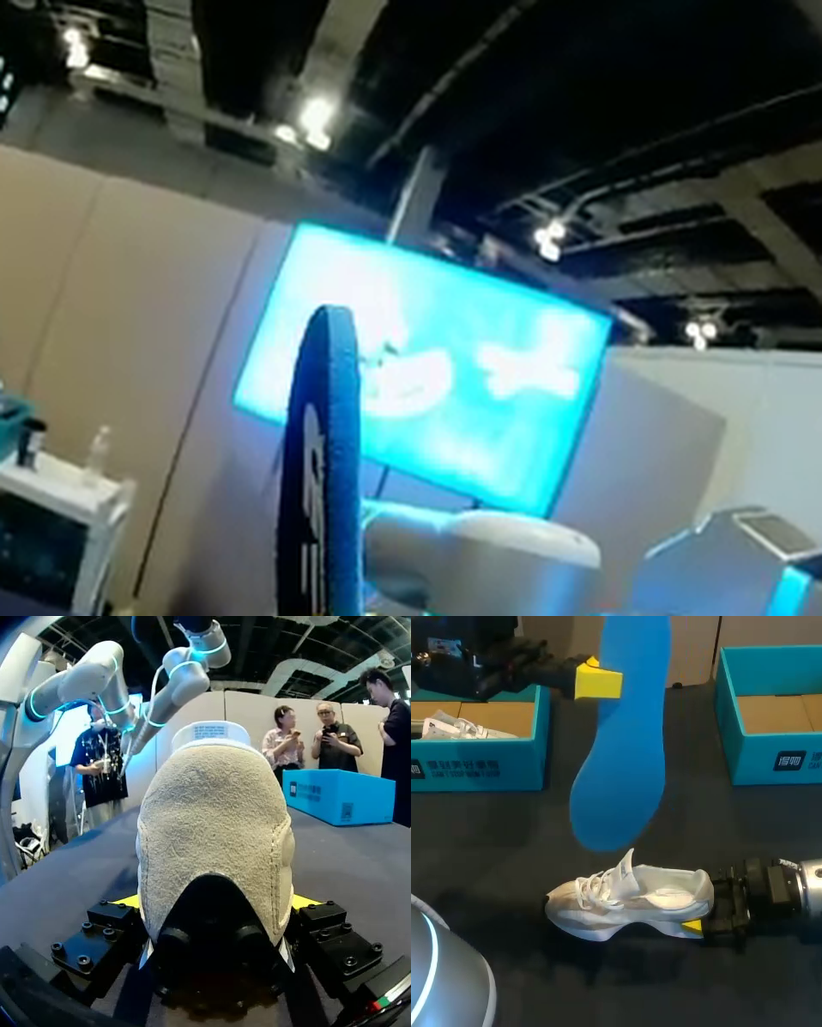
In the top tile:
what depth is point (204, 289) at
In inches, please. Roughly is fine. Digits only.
87
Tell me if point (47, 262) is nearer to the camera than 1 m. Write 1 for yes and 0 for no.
0
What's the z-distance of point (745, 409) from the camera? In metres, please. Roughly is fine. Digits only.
2.45
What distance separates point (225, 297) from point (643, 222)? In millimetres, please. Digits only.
5919
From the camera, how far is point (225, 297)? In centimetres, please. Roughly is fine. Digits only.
222
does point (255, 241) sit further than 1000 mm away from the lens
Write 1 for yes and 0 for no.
1
